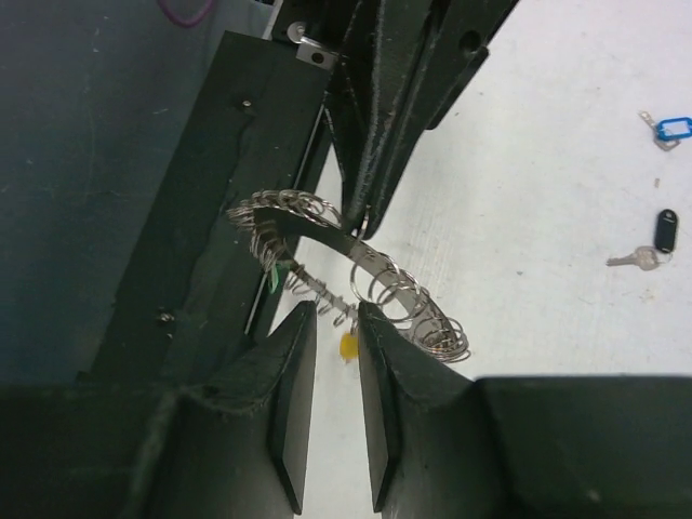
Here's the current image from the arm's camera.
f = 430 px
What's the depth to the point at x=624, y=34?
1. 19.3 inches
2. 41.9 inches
1.

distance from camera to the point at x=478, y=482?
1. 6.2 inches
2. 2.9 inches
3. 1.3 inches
3.

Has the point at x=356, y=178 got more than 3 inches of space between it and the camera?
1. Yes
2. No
1.

